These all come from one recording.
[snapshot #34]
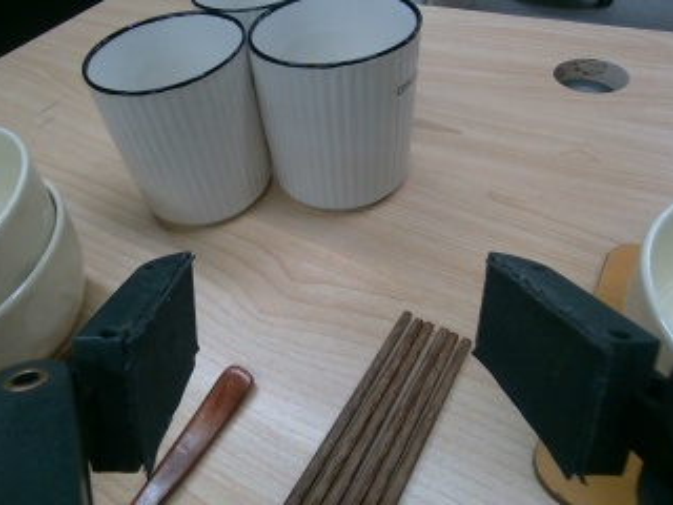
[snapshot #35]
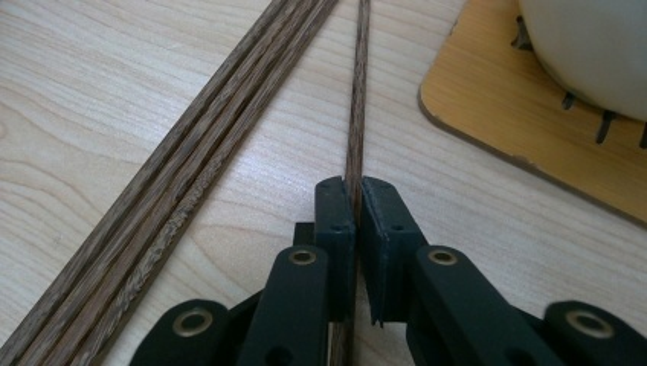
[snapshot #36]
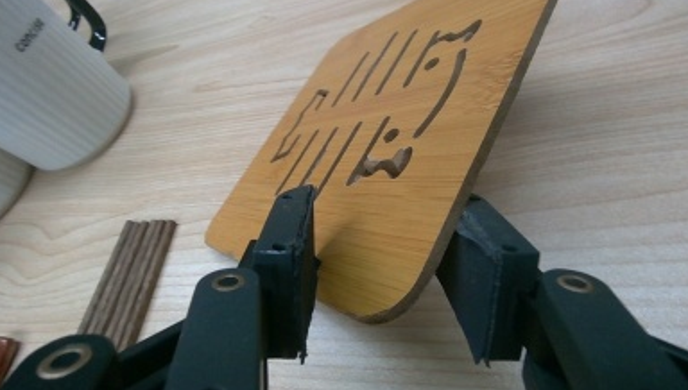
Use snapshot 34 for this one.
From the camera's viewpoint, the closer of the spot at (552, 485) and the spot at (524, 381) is the spot at (524, 381).
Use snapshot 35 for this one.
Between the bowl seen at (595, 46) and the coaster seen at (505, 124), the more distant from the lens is the coaster.
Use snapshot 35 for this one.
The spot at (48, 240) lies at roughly 11 centimeters from the camera.
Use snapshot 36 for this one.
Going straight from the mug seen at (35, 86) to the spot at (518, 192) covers 26 centimeters.
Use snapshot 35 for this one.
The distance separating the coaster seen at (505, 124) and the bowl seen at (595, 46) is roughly 4 centimeters.
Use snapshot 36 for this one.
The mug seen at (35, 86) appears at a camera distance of 22 centimeters.
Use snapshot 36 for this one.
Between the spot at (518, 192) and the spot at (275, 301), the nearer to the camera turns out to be the spot at (275, 301).
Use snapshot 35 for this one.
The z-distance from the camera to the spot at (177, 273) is 11 centimeters.
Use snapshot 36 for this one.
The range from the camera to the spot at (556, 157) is 16 centimeters.
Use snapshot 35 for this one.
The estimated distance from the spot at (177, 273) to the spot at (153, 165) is 4 centimeters.
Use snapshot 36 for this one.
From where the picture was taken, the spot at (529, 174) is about 16 centimeters away.
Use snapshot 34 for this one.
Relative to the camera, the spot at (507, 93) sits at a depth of 35 centimeters.
